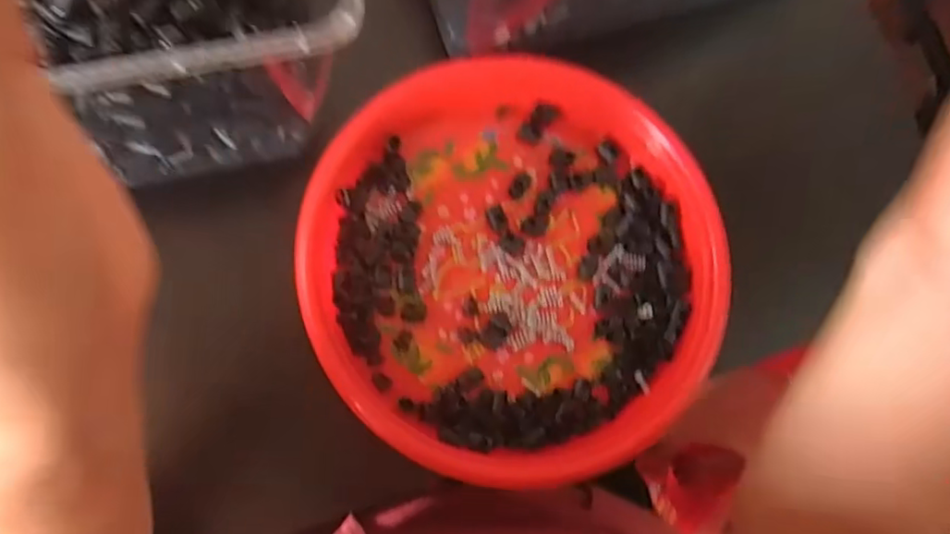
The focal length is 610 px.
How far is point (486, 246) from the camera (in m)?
0.343
